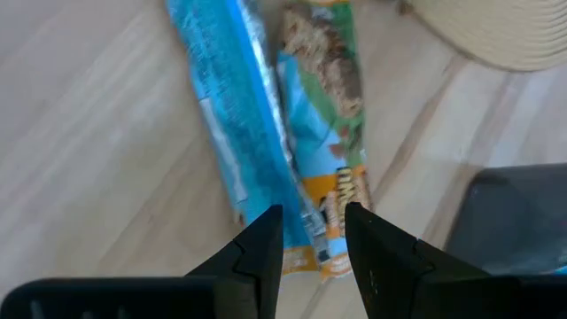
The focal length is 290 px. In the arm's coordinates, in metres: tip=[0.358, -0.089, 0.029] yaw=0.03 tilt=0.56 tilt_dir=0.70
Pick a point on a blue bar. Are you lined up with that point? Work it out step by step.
Blue bar: pixel (232, 124)
Going straight down, the gripper lands at: (297, 207)
Gap right in the picture ≈ -0.025 m
Gap up in the picture ≈ 0.035 m
Picture right, in the arm's axes = (cos(yaw), sin(yaw)) = (cos(0.03), sin(0.03)) = (1.000, 0.030)
Picture up, in the arm's axes = (-sin(yaw), cos(yaw)) = (-0.030, 1.000)
Move = gap right × picture right + gap up × picture up = -0.025 × (1.000, 0.030) + 0.035 × (-0.030, 1.000) = (-0.026, 0.034) m
Goal = tip + move = (0.358, -0.089) + (-0.026, 0.034) = (0.332, -0.055) m
Distance to move = √((-0.026)² + 0.034²) = 0.043 m
Lined up (within 0.02 m)? 0.043 ≥ 0.02, so no
